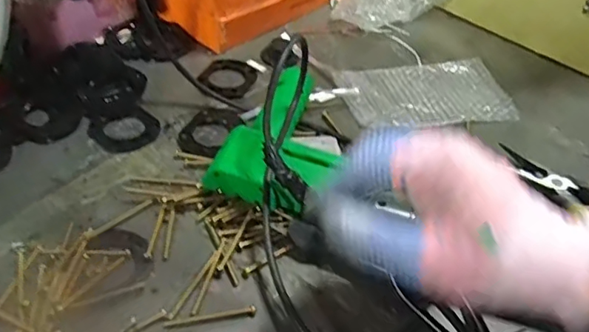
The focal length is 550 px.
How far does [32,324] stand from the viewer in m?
0.333

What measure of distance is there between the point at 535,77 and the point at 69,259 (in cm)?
47.3

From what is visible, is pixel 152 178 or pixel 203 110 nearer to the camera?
pixel 152 178

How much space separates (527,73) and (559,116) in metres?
0.070

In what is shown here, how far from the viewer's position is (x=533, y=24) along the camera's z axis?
23.23 inches

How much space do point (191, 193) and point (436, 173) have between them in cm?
21.2

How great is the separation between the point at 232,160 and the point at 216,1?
202 mm

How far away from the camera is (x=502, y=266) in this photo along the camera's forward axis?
23.8cm

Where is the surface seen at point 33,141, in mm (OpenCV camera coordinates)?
(-213, -20, 450)

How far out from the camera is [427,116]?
0.506 meters

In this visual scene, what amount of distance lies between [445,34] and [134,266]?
17.68 inches

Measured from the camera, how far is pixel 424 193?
0.252 meters

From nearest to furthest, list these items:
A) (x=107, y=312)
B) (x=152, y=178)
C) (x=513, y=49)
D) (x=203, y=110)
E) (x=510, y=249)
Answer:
1. (x=510, y=249)
2. (x=107, y=312)
3. (x=152, y=178)
4. (x=203, y=110)
5. (x=513, y=49)

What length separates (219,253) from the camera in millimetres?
377

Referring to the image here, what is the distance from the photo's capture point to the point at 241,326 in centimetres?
34.6

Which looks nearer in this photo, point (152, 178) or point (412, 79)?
point (152, 178)

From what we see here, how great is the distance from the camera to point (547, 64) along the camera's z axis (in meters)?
0.588

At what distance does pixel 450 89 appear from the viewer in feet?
1.766

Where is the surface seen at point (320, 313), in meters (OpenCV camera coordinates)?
(0.017, 0.095, 0.355)

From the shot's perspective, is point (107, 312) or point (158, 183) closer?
point (107, 312)

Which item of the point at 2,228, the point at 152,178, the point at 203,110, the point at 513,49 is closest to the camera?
the point at 2,228

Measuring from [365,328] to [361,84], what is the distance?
0.834ft

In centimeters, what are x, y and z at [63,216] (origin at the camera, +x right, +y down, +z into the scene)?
(-16.7, 3.7, 39.6)
